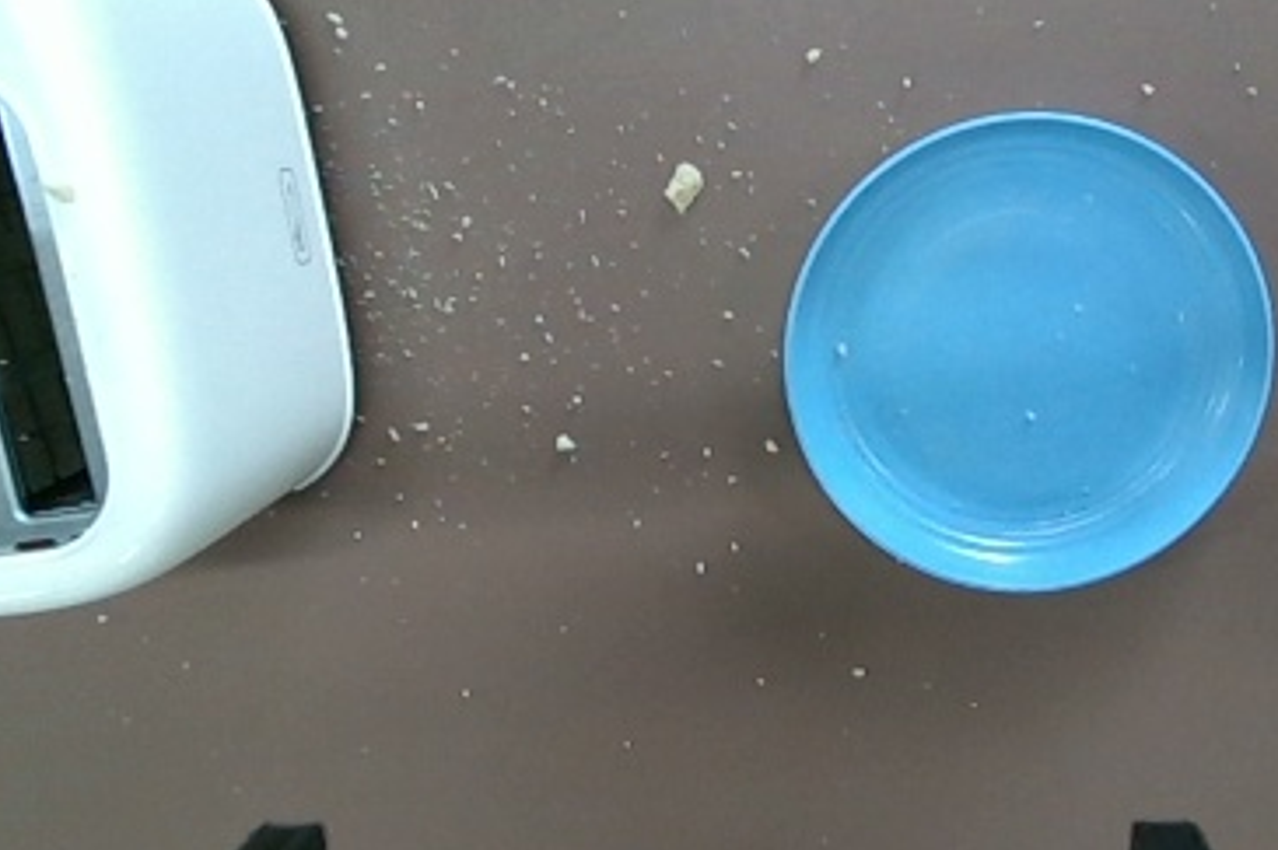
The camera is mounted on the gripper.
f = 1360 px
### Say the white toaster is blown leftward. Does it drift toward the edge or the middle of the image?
the edge

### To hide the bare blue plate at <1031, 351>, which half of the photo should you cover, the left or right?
right

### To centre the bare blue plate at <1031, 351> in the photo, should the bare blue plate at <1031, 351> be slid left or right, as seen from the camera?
left

